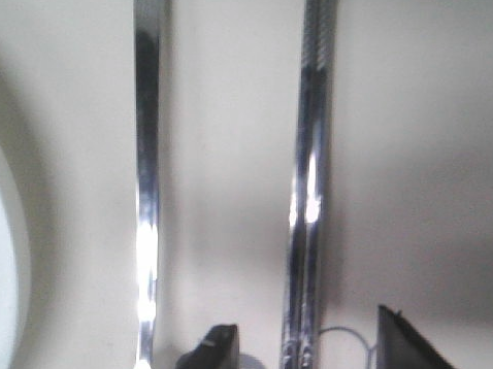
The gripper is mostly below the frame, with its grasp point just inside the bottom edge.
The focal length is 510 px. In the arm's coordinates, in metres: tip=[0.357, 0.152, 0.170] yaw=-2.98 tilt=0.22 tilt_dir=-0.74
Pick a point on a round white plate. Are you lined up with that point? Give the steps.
Round white plate: pixel (0, 232)
Spot straight below the gripper: (334, 289)
Gap right in the picture ≈ -0.104 m
Gap up in the picture ≈ 0.022 m
Picture right, in the arm's axes = (cos(yaw), sin(yaw)) = (cos(-2.98), sin(-2.98)) = (-0.987, -0.161)
Picture up, in the arm's axes = (-sin(yaw), cos(yaw)) = (0.161, -0.987)
Move = gap right × picture right + gap up × picture up = -0.104 × (-0.987, -0.161) + 0.022 × (0.161, -0.987) = (0.106, -0.005) m
Goal = tip + move = (0.357, 0.152) + (0.106, -0.005) = (0.463, 0.147) m
Length of the move = √(0.106² + (-0.005)²) = 0.106 m
Lined up (within 0.02 m)? 0.106 ≥ 0.02, so no
